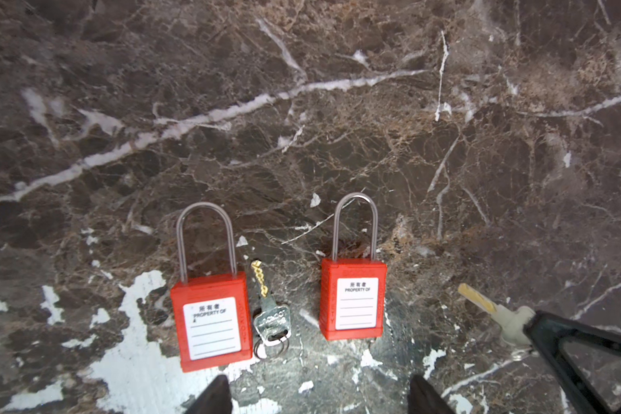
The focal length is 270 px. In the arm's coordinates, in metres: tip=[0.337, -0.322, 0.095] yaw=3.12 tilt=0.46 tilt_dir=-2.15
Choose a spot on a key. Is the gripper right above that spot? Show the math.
Key: at (272, 320)
Where the gripper would land: (282, 311)
Gap right in the image ≈ -0.006 m
Gap up in the image ≈ -0.004 m
Image right, in the arm's axes = (cos(yaw), sin(yaw)) = (cos(3.12), sin(3.12)) = (-1.000, 0.022)
Image up, in the arm's axes = (-sin(yaw), cos(yaw)) = (-0.022, -1.000)
Move = gap right × image right + gap up × image up = -0.006 × (-1.000, 0.022) + (-0.004) × (-0.022, -1.000) = (0.006, 0.004) m
Target = tip + move = (0.337, -0.322) + (0.006, 0.004) = (0.343, -0.318) m
Distance to move = √(0.006² + 0.004²) = 0.007 m
Lined up (within 0.02 m)? 0.007 < 0.02, so yes
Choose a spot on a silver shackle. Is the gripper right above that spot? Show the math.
Silver shackle: at (201, 204)
Where the gripper would land: (282, 311)
Gap right in the image ≈ -0.044 m
Gap up in the image ≈ 0.065 m
Image right, in the arm's axes = (cos(yaw), sin(yaw)) = (cos(3.12), sin(3.12)) = (-1.000, 0.022)
Image up, in the arm's axes = (-sin(yaw), cos(yaw)) = (-0.022, -1.000)
Move = gap right × image right + gap up × image up = -0.044 × (-1.000, 0.022) + 0.065 × (-0.022, -1.000) = (0.043, -0.066) m
Target = tip + move = (0.337, -0.322) + (0.043, -0.066) = (0.380, -0.388) m
Distance to move = √(0.043² + (-0.066)²) = 0.079 m
Lined up (within 0.02 m)? 0.079 ≥ 0.02, so no
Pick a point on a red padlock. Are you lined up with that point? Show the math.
Red padlock: at (212, 314)
Where the gripper would land: (282, 311)
Gap right in the image ≈ -0.040 m
Gap up in the image ≈ 0.008 m
Image right, in the arm's axes = (cos(yaw), sin(yaw)) = (cos(3.12), sin(3.12)) = (-1.000, 0.022)
Image up, in the arm's axes = (-sin(yaw), cos(yaw)) = (-0.022, -1.000)
Move = gap right × image right + gap up × image up = -0.040 × (-1.000, 0.022) + 0.008 × (-0.022, -1.000) = (0.040, -0.009) m
Target = tip + move = (0.337, -0.322) + (0.040, -0.009) = (0.377, -0.331) m
Distance to move = √(0.040² + (-0.009)²) = 0.041 m
Lined up (within 0.02 m)? 0.041 ≥ 0.02, so no
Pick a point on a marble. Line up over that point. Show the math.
Marble: at (513, 121)
Where the gripper would land: (282, 311)
Gap right in the image ≈ 0.180 m
Gap up in the image ≈ 0.125 m
Image right, in the arm's axes = (cos(yaw), sin(yaw)) = (cos(3.12), sin(3.12)) = (-1.000, 0.022)
Image up, in the arm's axes = (-sin(yaw), cos(yaw)) = (-0.022, -1.000)
Move = gap right × image right + gap up × image up = 0.180 × (-1.000, 0.022) + 0.125 × (-0.022, -1.000) = (-0.183, -0.121) m
Target = tip + move = (0.337, -0.322) + (-0.183, -0.121) = (0.154, -0.443) m
Distance to move = √((-0.183)² + (-0.121)²) = 0.219 m
Already lined up (within 0.02 m)? 0.219 ≥ 0.02, so no
